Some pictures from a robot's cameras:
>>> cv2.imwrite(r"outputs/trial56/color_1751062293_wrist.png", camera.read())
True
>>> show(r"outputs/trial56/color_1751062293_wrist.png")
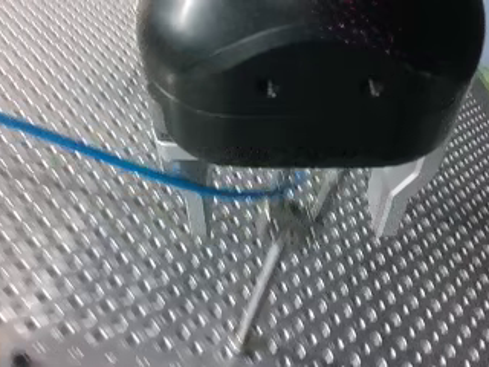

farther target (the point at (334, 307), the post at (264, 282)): The point at (334, 307)
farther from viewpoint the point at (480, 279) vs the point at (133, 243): The point at (480, 279)
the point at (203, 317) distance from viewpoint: 316 millimetres
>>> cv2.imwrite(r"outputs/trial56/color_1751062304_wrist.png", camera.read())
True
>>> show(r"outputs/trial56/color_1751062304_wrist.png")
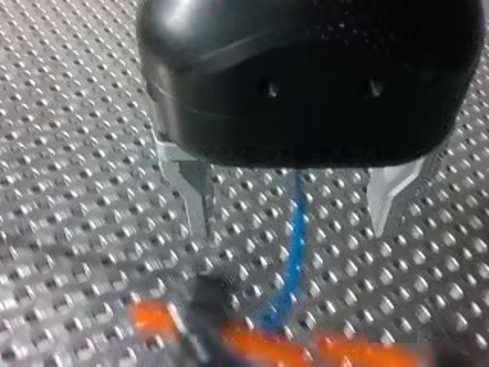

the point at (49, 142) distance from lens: 314 millimetres
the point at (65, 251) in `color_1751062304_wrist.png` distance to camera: 254 millimetres
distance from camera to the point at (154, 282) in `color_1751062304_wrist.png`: 246 millimetres
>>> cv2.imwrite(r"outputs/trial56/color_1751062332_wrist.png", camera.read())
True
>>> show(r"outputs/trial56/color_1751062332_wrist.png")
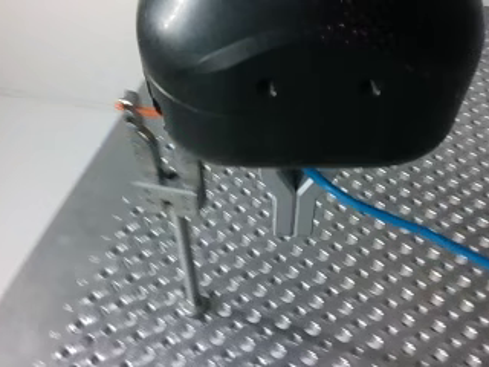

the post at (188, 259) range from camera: 279 millimetres
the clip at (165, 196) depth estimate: 232 millimetres
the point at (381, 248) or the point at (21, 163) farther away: The point at (21, 163)
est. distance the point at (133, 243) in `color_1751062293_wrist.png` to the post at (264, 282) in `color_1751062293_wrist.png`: 126 millimetres
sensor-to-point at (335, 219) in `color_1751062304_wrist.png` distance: 291 millimetres
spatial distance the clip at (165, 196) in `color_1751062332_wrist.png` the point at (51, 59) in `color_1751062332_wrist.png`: 1460 millimetres
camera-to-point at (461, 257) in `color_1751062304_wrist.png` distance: 279 millimetres
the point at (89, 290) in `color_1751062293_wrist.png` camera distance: 312 millimetres
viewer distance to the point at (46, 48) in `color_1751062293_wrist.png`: 520 millimetres
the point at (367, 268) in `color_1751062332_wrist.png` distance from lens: 338 millimetres
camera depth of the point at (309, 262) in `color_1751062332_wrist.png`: 345 millimetres
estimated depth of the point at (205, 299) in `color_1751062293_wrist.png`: 331 millimetres
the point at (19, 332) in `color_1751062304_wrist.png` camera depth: 219 millimetres
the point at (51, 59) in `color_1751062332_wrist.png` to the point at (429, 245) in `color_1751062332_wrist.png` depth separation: 1160 millimetres
